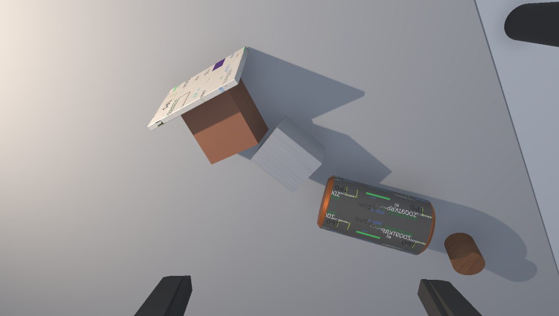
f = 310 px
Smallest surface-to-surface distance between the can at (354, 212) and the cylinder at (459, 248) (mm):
46 mm
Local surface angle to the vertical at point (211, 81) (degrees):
18°
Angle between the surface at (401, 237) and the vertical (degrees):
89°
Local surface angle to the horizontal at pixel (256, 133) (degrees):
89°
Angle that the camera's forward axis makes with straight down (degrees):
27°
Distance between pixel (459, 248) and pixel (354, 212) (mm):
146 mm
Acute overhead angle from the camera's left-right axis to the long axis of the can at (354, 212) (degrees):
11°
